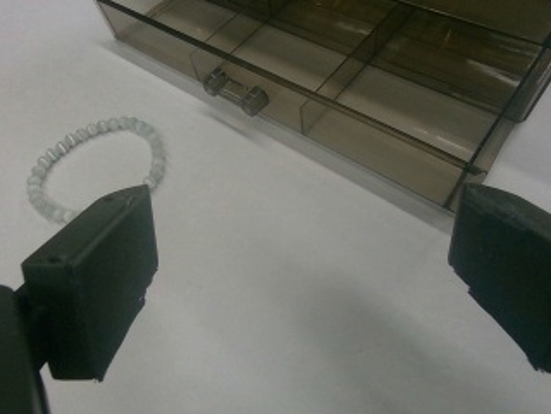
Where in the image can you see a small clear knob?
(235, 92)

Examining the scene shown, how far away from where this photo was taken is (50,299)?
0.064 m

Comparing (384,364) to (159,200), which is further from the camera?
(159,200)

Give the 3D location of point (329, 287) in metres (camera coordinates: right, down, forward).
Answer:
(0.020, 0.030, 0.141)

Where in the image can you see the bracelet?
(83, 133)

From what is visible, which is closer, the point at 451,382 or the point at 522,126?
the point at 451,382

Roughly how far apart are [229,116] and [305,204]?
0.066 m

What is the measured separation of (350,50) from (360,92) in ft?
0.111

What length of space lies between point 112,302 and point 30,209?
128 millimetres

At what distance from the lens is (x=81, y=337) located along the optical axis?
6.6cm

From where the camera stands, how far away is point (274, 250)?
0.496 feet

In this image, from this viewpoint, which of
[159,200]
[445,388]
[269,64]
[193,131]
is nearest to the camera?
[445,388]

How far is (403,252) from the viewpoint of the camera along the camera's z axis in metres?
0.146

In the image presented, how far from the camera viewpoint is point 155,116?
0.198 metres

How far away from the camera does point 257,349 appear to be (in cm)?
13.2

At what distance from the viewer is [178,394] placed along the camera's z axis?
0.126 metres

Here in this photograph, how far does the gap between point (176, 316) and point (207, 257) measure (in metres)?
0.025

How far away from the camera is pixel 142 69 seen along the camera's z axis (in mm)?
220

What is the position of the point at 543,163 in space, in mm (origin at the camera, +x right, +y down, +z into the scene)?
(117, -19, 162)
